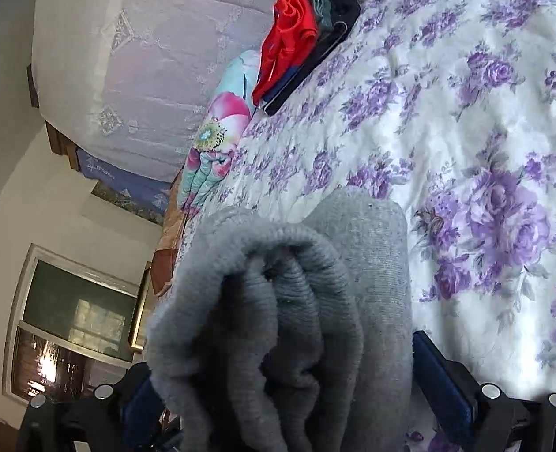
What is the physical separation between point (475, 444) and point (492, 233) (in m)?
0.08

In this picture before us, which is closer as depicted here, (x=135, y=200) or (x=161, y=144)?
(x=161, y=144)

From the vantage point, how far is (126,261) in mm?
1773

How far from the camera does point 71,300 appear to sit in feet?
5.01

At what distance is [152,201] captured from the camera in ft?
5.66

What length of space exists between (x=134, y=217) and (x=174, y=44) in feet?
4.89

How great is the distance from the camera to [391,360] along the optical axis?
7.8 cm

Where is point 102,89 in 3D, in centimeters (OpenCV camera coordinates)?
(-74.5, -59.7, 86.6)

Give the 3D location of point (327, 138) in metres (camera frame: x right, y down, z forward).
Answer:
(0.045, -0.082, 0.243)

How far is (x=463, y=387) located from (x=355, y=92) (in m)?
0.25

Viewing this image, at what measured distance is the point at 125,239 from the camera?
181.1cm

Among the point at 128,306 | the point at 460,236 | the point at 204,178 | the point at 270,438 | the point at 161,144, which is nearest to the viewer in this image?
the point at 270,438

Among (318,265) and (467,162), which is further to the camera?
(467,162)

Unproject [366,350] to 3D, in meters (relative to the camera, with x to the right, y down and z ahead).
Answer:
(0.029, 0.041, 0.080)

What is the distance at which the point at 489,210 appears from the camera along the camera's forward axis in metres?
0.09

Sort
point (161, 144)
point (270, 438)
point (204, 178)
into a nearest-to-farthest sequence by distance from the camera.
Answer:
point (270, 438), point (204, 178), point (161, 144)

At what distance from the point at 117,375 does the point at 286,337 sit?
7.864 ft

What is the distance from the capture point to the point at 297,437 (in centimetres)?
6.6

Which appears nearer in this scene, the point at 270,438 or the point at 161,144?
the point at 270,438

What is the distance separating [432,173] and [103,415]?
0.558 ft

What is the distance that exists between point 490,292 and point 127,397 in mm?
131

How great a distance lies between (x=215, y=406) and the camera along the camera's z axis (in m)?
0.07

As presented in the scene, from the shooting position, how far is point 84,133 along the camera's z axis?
1069mm
